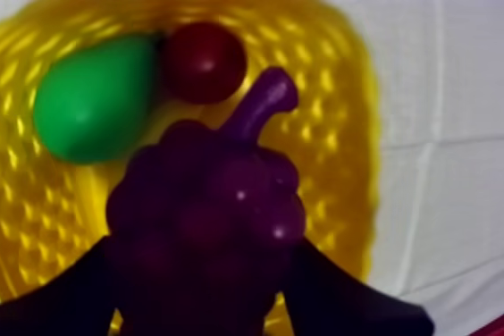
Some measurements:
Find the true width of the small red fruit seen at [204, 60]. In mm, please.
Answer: 46 millimeters
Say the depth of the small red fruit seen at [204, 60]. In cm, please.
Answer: 17.2 centimeters
